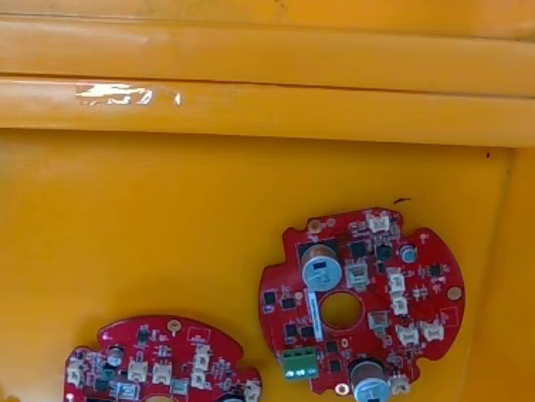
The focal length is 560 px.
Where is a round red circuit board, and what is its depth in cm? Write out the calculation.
Location: (189, 370)
Edge pixels: (64, 389), (260, 389)
Span in pixels = 260 - 64 = 196 px
Actual span ≈ 9.2 cm
Distance = focal length · actual span / span in pixels = 560 · 9.2 / 196 = 26.3 cm
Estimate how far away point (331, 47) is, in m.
0.163
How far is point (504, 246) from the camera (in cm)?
25.0
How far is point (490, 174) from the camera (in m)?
0.246
